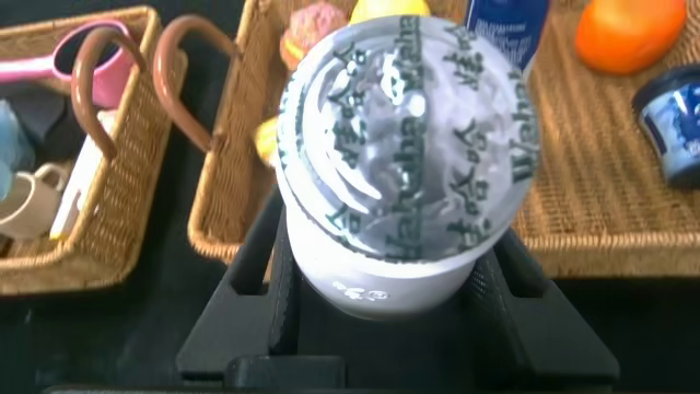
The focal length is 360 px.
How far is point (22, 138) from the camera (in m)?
0.366
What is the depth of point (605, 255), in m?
0.217
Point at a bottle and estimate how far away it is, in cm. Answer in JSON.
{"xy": [506, 21], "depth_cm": 19.2}
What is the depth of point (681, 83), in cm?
25.2
